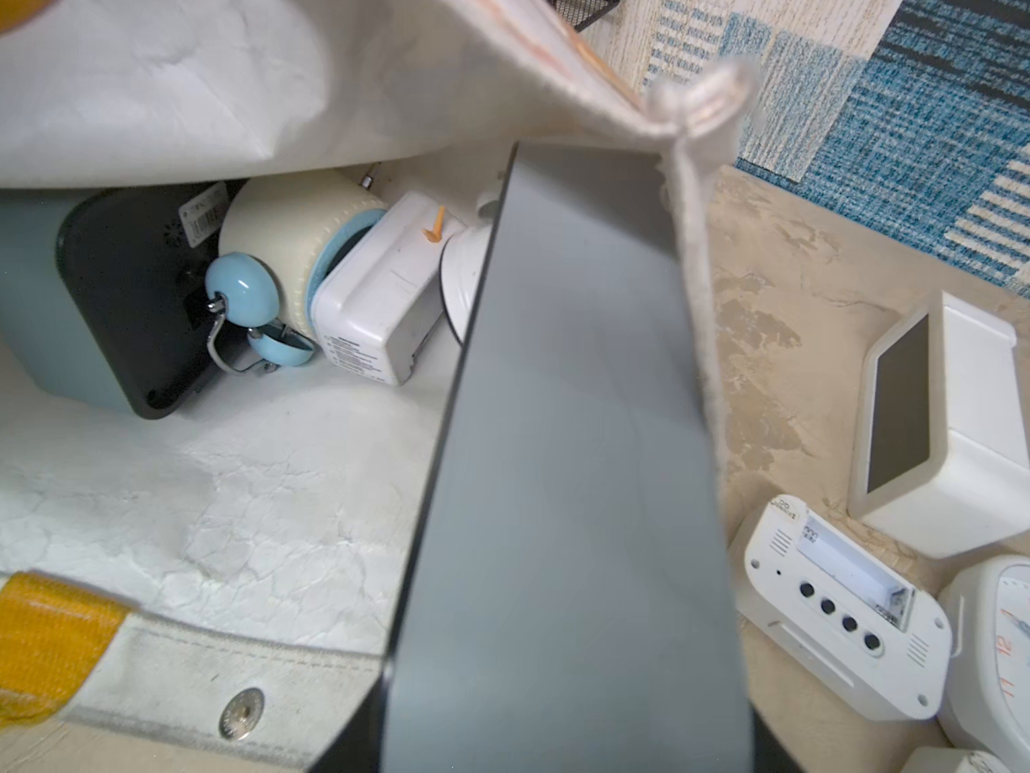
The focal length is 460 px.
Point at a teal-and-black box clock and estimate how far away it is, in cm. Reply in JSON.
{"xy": [56, 293], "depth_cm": 16.0}
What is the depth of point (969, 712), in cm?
19.0
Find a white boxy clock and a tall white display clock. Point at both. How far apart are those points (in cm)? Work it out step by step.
White boxy clock: pixel (384, 285), depth ~ 22.9 cm
Tall white display clock: pixel (945, 419), depth ~ 22.1 cm
Difference across the image ~ 28.3 cm
Depth difference = 22.9 - 22.1 = 0.8 cm
Straight-line distance = sqrt(difference across the image**2 + depth difference**2) = sqrt(28.3**2 + 0.8**2) = 28.3 cm
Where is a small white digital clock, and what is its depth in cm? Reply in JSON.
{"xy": [840, 609], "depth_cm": 20.3}
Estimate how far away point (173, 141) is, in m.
0.138
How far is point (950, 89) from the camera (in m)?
0.383
